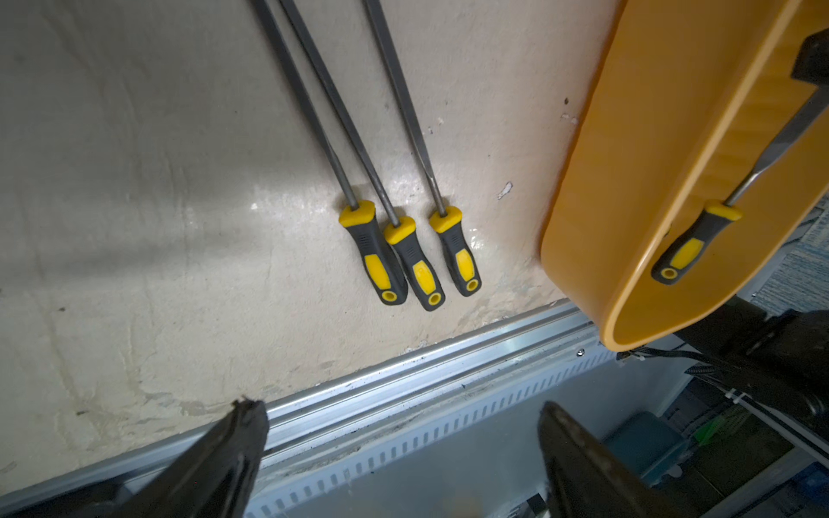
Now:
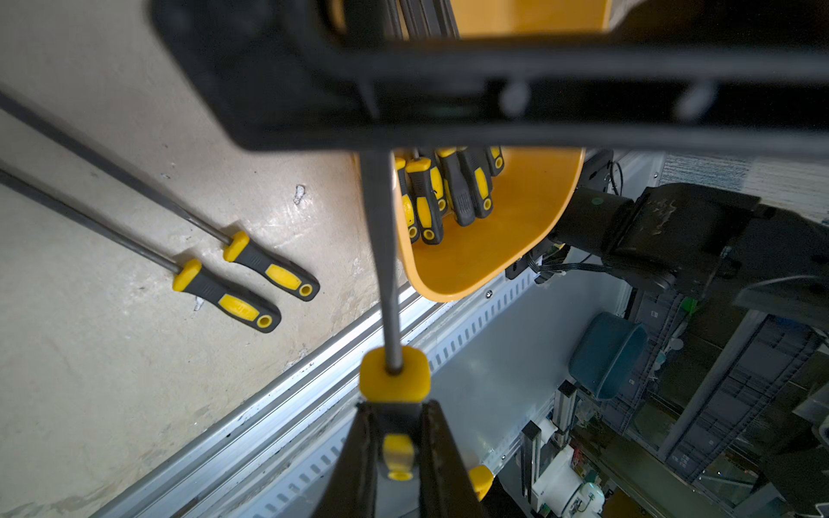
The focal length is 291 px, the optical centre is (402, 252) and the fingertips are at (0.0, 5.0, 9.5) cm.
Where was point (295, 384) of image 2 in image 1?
[401, 371]
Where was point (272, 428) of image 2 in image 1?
[364, 406]
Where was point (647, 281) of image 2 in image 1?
[797, 394]
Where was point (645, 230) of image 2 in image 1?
[801, 342]
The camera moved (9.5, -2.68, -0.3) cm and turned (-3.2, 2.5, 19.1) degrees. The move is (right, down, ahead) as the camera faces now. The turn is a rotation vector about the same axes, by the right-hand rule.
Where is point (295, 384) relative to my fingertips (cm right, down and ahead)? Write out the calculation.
Match in image 1: (401, 371)
Lens distortion: small
With the camera's turn undone = (401, 371) rotated by (3.2, -2.5, -19.1) degrees = (424, 349)
Shift in x = 424 - 295 = 129 px
Pixels from centre = 424 - 402 = 22 px
Depth = (focal length * move right - pixels from centre * move ahead) / shift = (291 * 9.5 - 22 * (-0.3)) / 129 = (2764.5 - (-6.6)) / 129 = 2771.1 / 129 = 21.5 cm
Right of the camera: about -8.0 cm
Down from the camera: about 9.2 cm
From the fingertips = (right, down, depth) - fingertips = (-8.0, 9.2, 21.5) - (0.0, 5.0, 9.5) = (-8.0, 4.2, 12.0) cm
Between the fingers? no
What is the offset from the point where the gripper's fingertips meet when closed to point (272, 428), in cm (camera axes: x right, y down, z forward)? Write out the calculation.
Match in image 1: (364, 406)
Lens distortion: small
With the camera's turn undone = (364, 406) rotated by (3.2, -2.5, -19.1) degrees = (401, 392)
Shift in x = 401 - 272 = 129 px
Pixels from centre = 401 - 402 = -1 px
Depth = (focal length * move right - pixels from centre * move ahead) / shift = (291 * 9.5 - (-1) * (-0.3)) / 129 = (2764.5 - 0.3) / 129 = 2764.2 / 129 = 21.4 cm
Right of the camera: about -9.6 cm
Down from the camera: about 12.2 cm
From the fingertips = (right, down, depth) - fingertips = (-9.6, 12.2, 21.4) - (0.0, 5.0, 9.5) = (-9.6, 7.2, 11.9) cm
Between the fingers? no
